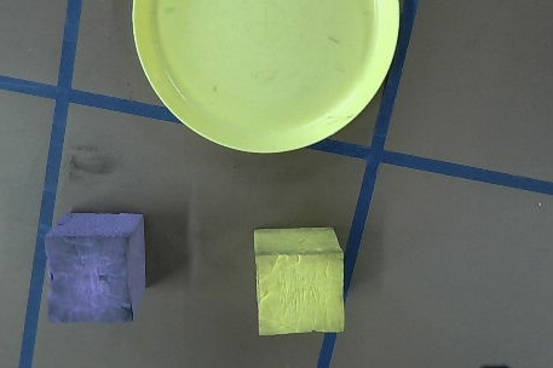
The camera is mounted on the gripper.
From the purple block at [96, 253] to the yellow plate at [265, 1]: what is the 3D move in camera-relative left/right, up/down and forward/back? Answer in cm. right: 11.4 cm, up: 17.7 cm and forward: 2.5 cm
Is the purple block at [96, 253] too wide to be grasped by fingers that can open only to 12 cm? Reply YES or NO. NO
